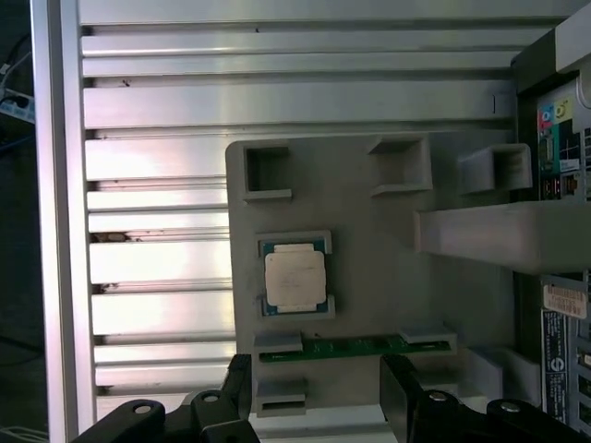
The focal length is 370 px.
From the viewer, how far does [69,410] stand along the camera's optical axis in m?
0.28

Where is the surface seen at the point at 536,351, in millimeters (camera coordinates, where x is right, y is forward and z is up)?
(184, 274, -94)

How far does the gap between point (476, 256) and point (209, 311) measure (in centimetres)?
19.2

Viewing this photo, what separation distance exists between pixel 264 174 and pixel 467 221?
0.14 metres

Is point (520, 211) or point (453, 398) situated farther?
point (520, 211)

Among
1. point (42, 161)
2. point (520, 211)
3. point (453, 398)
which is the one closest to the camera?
point (453, 398)

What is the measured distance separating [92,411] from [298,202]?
227 millimetres

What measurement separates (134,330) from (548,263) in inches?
10.69

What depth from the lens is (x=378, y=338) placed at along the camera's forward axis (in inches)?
10.98

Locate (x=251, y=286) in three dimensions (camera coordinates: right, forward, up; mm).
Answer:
(-32, 275, -45)

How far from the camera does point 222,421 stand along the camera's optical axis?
0.10 meters

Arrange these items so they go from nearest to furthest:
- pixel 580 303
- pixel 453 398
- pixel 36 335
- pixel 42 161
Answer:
pixel 453 398 < pixel 580 303 < pixel 42 161 < pixel 36 335

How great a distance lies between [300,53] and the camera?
283 millimetres

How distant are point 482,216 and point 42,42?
1.076ft

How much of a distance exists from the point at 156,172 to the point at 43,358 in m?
1.11

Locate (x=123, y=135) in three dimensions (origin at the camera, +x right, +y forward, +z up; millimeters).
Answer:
(-132, 281, 71)

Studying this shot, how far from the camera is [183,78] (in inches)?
11.04

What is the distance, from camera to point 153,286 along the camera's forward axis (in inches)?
11.10

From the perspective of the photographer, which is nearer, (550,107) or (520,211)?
(520,211)

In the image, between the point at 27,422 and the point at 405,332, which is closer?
the point at 405,332

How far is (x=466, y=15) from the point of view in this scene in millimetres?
284

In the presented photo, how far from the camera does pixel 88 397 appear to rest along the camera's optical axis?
0.916ft

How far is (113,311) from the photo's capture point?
28.1 centimetres
